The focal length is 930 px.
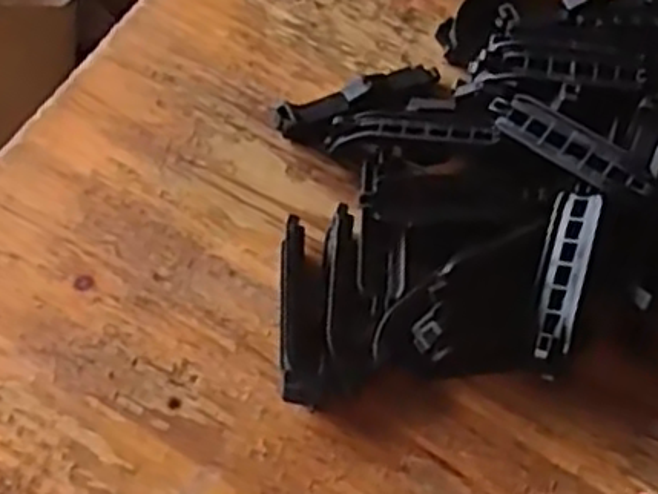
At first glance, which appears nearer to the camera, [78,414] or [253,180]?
[78,414]

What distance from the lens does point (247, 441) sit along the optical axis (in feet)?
1.121

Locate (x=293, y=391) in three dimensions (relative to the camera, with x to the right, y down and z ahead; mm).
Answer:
(-13, 53, 340)

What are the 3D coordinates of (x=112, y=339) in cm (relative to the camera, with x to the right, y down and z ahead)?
(-8.2, 3.5, 35.8)

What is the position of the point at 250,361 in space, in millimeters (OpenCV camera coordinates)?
(-30, 43, 355)

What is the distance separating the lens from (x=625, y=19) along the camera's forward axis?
40.8cm

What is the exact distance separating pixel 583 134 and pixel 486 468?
0.437 feet

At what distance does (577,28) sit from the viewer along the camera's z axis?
40.4 centimetres

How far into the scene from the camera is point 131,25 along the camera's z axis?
420mm

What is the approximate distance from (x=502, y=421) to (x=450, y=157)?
10.8cm

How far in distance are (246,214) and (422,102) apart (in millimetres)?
88

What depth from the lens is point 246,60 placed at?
413 millimetres

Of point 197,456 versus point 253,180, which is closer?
point 197,456

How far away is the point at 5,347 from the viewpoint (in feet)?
1.169

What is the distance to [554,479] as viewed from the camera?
338 millimetres

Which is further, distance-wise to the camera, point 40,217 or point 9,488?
point 40,217

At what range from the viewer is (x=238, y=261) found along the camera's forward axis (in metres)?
0.373

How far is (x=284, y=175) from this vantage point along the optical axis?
0.391m

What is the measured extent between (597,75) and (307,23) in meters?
0.131

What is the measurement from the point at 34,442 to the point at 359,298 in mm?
128

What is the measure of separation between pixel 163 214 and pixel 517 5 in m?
0.181
